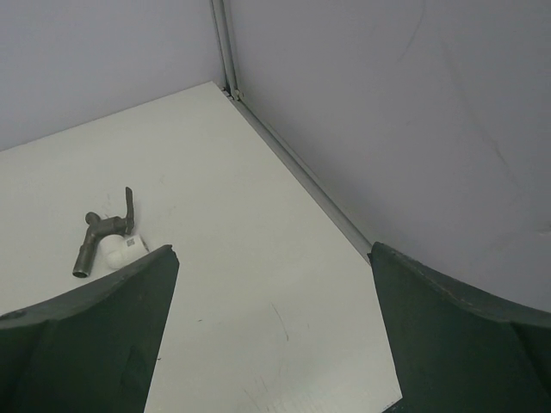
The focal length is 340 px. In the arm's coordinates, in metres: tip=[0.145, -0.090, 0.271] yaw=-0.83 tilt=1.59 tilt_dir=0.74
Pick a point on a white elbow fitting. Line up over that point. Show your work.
White elbow fitting: at (121, 251)
Spot straight below the gripper: (291, 390)
Error right in the image ≈ -0.216 m
Error up in the image ≈ 0.157 m
Image right, in the arm's axes = (cos(yaw), sin(yaw)) = (cos(-0.83), sin(-0.83)) = (0.675, -0.738)
Image up, in the arm's axes = (-sin(yaw), cos(yaw)) = (0.738, 0.675)
Move = error right · image right + error up · image up = -0.216 · (0.675, -0.738) + 0.157 · (0.738, 0.675) = (-0.030, 0.265) m
Target = tip + move = (0.145, -0.090) + (-0.030, 0.265) = (0.115, 0.175) m
Length of the move = √((-0.030)² + 0.265²) = 0.267 m
Lined up before moving (within 0.02 m)? 0.267 ≥ 0.02, so no
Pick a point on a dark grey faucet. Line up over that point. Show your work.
Dark grey faucet: at (100, 228)
Spot straight below the gripper: (291, 390)
Error right in the image ≈ -0.265 m
Error up in the image ≈ 0.203 m
Image right, in the arm's axes = (cos(yaw), sin(yaw)) = (cos(-0.83), sin(-0.83)) = (0.675, -0.738)
Image up, in the arm's axes = (-sin(yaw), cos(yaw)) = (0.738, 0.675)
Move = error right · image right + error up · image up = -0.265 · (0.675, -0.738) + 0.203 · (0.738, 0.675) = (-0.029, 0.333) m
Target = tip + move = (0.145, -0.090) + (-0.029, 0.333) = (0.116, 0.243) m
Length of the move = √((-0.029)² + 0.333²) = 0.334 m
Lined up before moving (within 0.02 m)? 0.334 ≥ 0.02, so no
